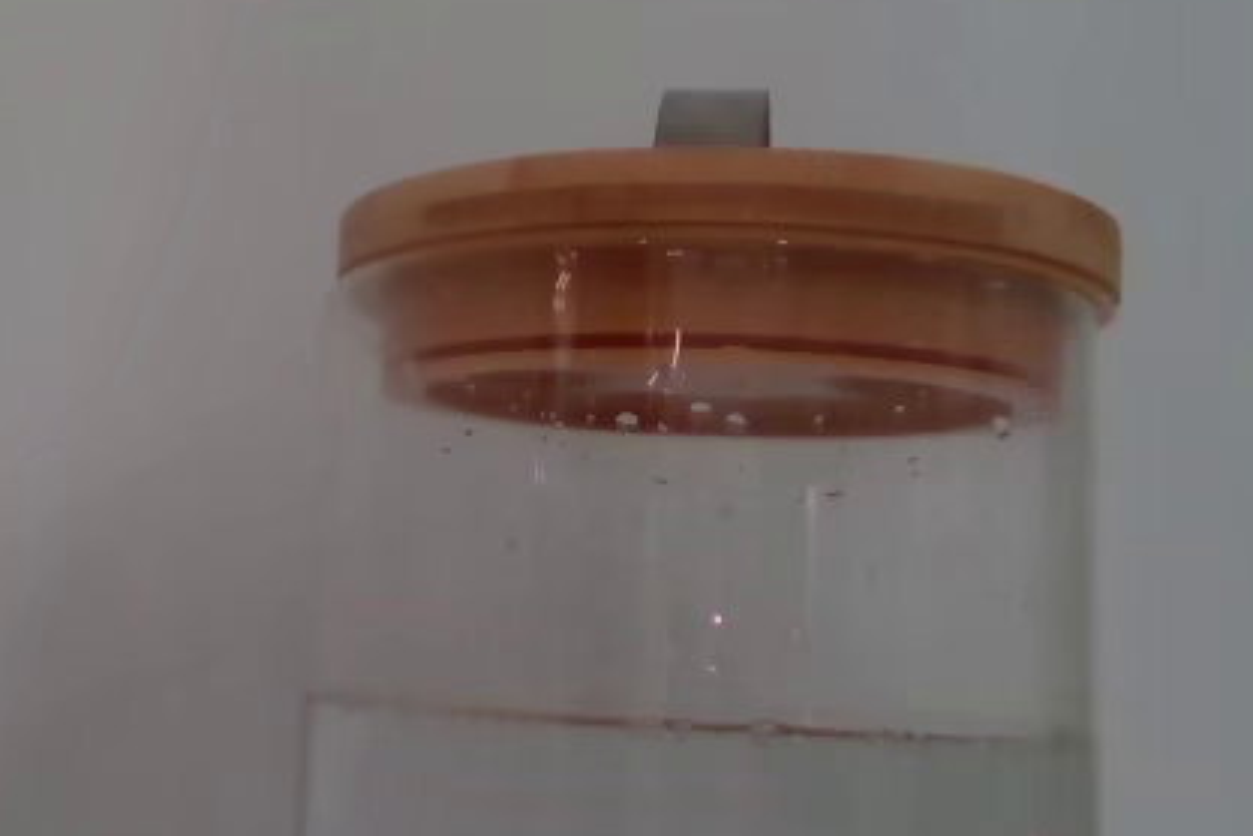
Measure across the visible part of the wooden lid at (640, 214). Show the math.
True span: about 13.0 cm
Opposite edges: (360, 198), (1119, 243)
Apparent span = sqrt((1119 - 360)^2 + (243 - 198)^2) = 760 px
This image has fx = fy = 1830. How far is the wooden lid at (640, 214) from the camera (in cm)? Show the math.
Distance = focal length * true span / apparent span = 1830 * 13.0 / 760 = 31.3 cm
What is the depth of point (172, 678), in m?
0.415
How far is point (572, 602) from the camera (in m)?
0.293
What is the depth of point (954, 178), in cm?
29.2
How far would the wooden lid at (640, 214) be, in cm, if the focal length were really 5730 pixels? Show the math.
Distance = focal length * true span / apparent span = 5730 * 13.0 / 760 = 98.0 cm
